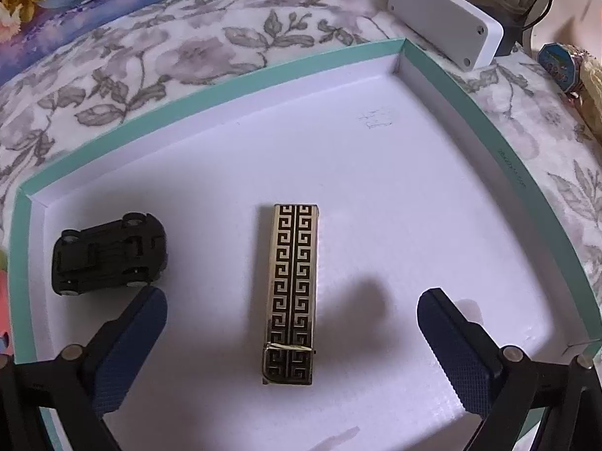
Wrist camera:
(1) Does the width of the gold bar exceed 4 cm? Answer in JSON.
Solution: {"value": false}
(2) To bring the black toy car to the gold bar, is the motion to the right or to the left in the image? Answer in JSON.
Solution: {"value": "right"}
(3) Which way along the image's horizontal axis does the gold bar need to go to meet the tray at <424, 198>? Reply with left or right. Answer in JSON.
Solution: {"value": "right"}
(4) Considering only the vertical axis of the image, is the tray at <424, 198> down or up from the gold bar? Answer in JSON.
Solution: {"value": "up"}
